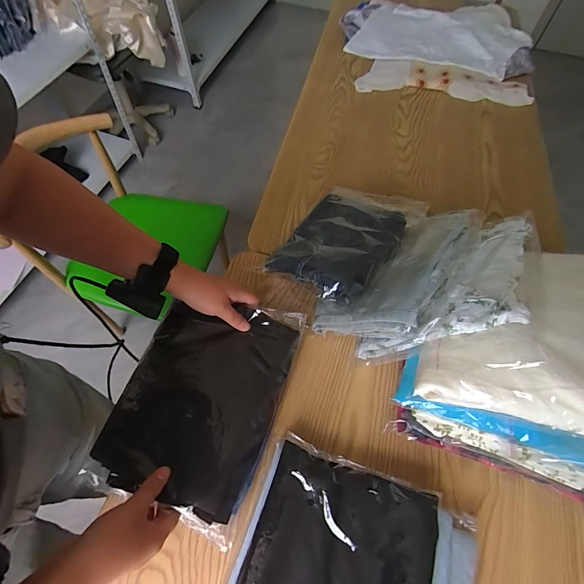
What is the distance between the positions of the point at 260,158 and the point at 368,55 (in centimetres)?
101.9

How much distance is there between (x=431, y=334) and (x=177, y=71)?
6.686 ft

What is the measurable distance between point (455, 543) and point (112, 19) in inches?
75.27

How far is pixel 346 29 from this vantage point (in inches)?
40.09

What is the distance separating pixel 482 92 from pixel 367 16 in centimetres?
43.8

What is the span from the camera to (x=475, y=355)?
36.4cm

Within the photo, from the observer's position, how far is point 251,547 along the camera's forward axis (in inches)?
14.17

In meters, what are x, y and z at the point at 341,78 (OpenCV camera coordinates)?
(0.135, -0.583, 0.911)

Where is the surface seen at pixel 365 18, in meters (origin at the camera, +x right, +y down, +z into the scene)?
(0.221, -0.823, 1.003)

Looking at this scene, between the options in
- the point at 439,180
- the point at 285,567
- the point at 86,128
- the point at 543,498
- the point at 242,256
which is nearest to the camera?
the point at 285,567

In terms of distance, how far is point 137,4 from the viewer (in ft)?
4.659

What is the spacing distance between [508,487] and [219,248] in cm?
99.8

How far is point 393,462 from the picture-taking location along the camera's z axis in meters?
0.445

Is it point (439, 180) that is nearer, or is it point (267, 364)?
point (267, 364)

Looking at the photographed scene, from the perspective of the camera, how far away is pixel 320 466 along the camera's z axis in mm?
399

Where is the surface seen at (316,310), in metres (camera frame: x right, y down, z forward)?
(0.039, 0.028, 0.528)

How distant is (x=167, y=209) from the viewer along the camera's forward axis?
107.1 centimetres

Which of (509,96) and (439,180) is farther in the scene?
(509,96)

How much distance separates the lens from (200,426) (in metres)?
0.395

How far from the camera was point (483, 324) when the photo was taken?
0.356 meters

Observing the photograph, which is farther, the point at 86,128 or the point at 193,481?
the point at 86,128

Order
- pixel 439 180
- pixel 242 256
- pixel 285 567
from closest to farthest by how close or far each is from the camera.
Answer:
pixel 285 567
pixel 242 256
pixel 439 180

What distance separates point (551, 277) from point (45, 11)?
5.773 ft
